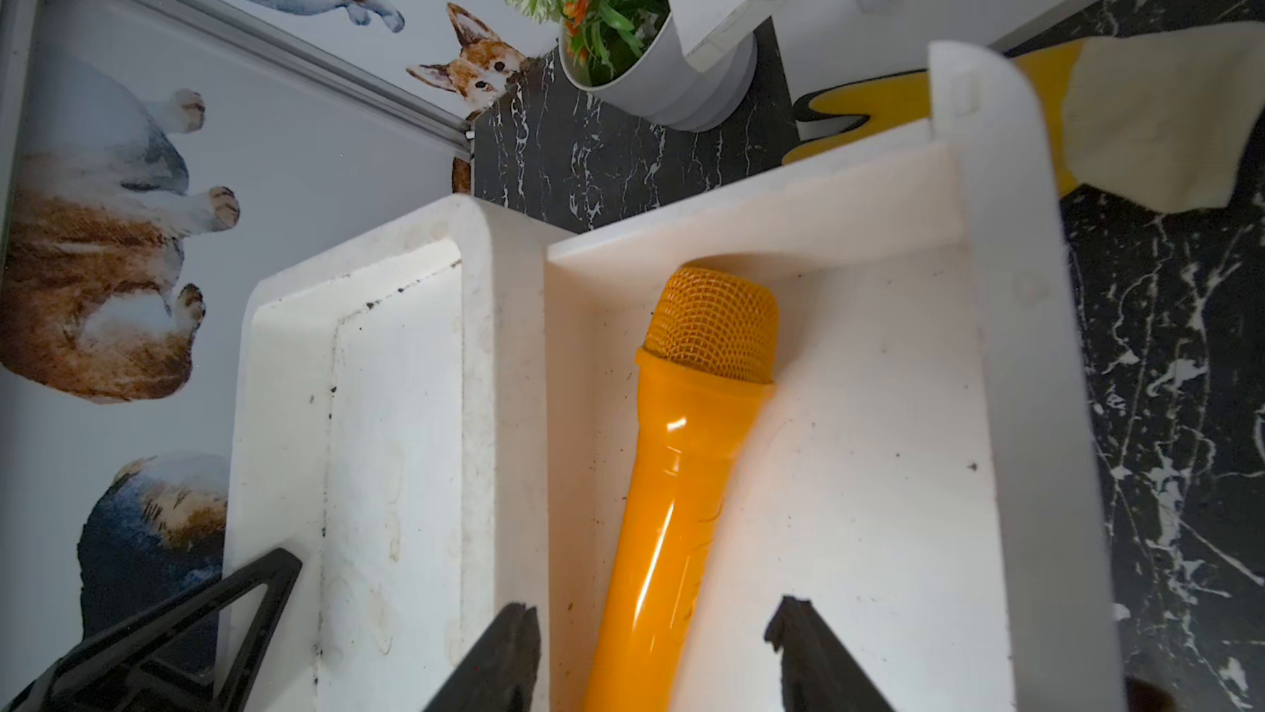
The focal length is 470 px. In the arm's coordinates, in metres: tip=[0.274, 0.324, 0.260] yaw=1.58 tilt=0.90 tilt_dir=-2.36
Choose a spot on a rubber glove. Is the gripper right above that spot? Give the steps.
Rubber glove: pixel (1174, 117)
Going straight down, the gripper lands at: (817, 553)
Offset right in the image ≈ 0.109 m
Offset up in the image ≈ 0.167 m
Image right, in the arm's axes = (cos(yaw), sin(yaw)) = (cos(1.58), sin(1.58)) = (-0.009, 1.000)
Image up, in the arm's axes = (-sin(yaw), cos(yaw)) = (-1.000, -0.009)
Move = offset right × image right + offset up × image up = 0.109 × (-0.009, 1.000) + 0.167 × (-1.000, -0.009) = (-0.168, 0.107) m
Goal = tip + move = (0.274, 0.324) + (-0.168, 0.107) = (0.106, 0.431) m
Length of the move = √((-0.168)² + 0.107²) = 0.199 m
Lined up (within 0.02 m)? 0.199 ≥ 0.02, so no
